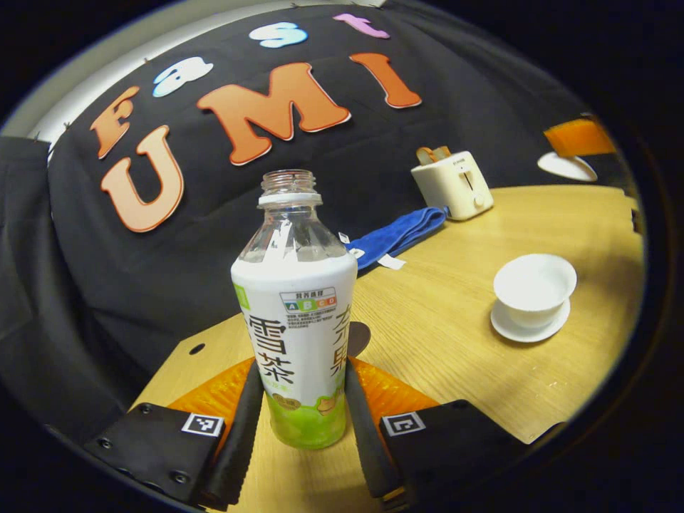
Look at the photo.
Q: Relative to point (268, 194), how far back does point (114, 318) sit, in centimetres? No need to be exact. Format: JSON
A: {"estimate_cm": 33}
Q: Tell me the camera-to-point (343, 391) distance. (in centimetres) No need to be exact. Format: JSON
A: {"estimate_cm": 12}
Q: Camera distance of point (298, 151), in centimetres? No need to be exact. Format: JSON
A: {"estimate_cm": 53}
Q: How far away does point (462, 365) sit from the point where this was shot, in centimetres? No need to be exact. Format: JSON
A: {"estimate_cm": 19}
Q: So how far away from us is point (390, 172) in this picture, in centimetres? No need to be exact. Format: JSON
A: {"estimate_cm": 58}
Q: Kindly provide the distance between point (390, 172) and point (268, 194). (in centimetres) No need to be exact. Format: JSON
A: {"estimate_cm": 56}
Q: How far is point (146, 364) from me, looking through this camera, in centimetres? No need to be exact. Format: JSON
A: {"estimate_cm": 47}
